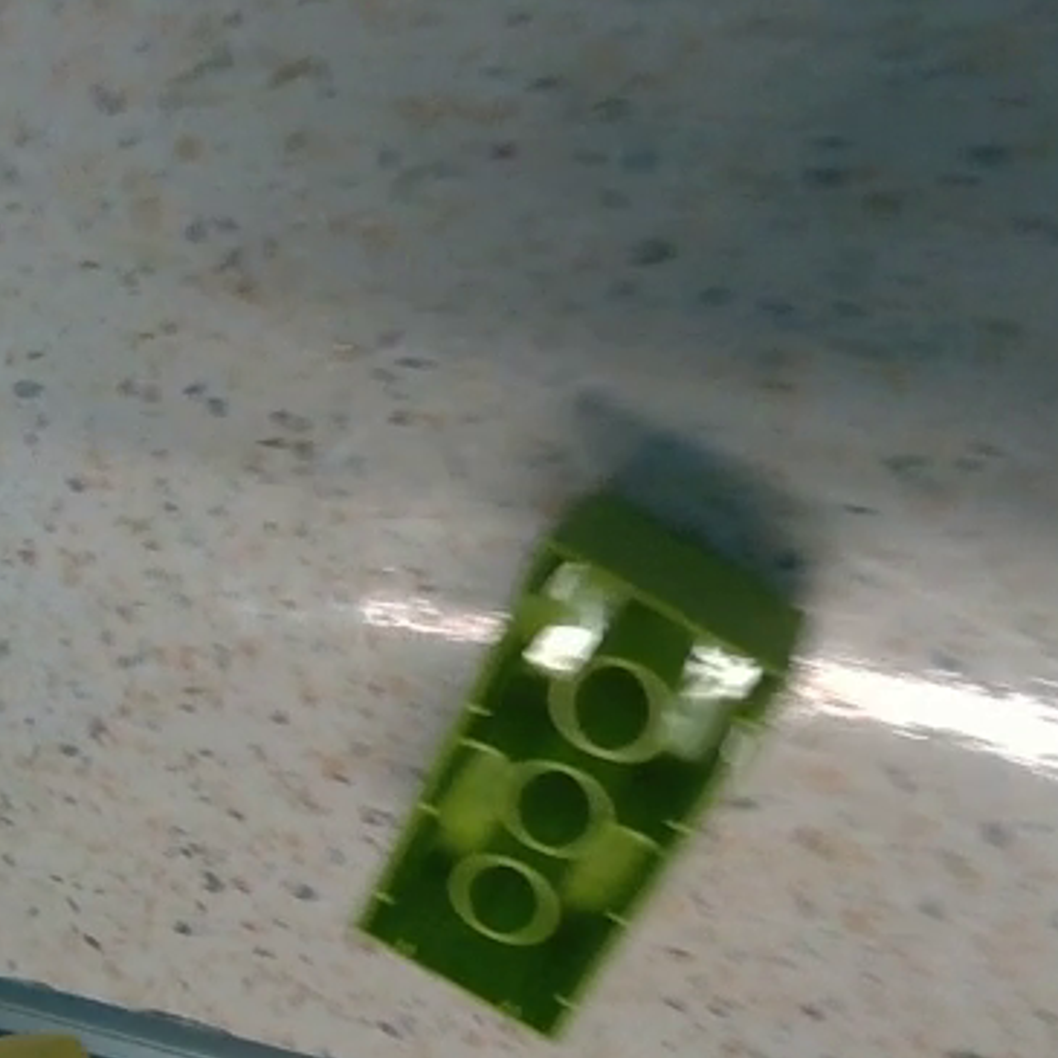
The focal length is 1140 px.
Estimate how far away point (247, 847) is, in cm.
17.9
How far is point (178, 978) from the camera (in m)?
0.20
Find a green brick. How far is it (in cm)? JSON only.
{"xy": [633, 673], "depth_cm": 13.2}
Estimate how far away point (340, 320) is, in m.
0.14
